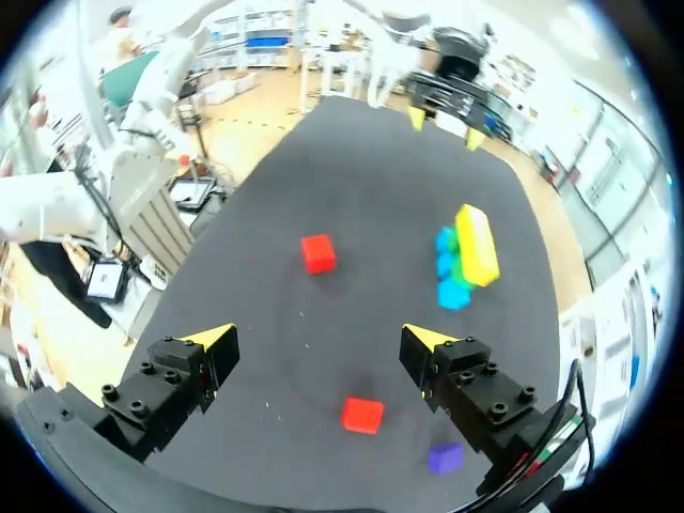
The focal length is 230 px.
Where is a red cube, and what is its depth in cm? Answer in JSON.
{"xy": [316, 248], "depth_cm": 25.3}
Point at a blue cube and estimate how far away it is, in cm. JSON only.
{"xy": [452, 296], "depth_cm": 24.5}
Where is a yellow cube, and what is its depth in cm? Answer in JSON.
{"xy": [476, 241], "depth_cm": 21.4}
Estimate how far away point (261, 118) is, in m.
1.960
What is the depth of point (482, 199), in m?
0.403
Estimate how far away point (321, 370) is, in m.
0.208
